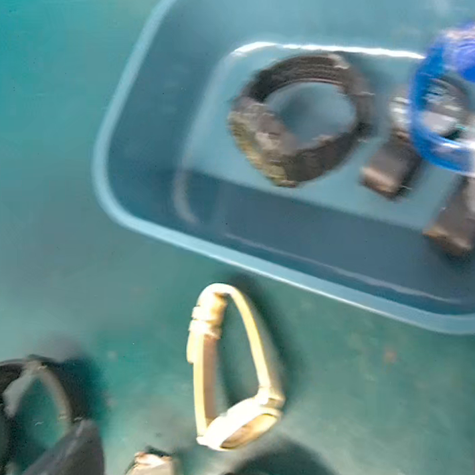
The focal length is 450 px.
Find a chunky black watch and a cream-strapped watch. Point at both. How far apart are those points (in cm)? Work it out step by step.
Chunky black watch: at (290, 160), depth ≈ 24.5 cm
Cream-strapped watch: at (232, 430), depth ≈ 21.6 cm
Gap in the image plane ≈ 12.7 cm
Depth gap = 24.5 - 21.6 = 2.9 cm
Straight-line distance = √(gap in the image plane² + depth gap²) = √(12.7² + 2.9²) = 13.0 cm
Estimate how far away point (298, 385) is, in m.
0.24
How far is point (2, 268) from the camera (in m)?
0.35
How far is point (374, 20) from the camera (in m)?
0.27
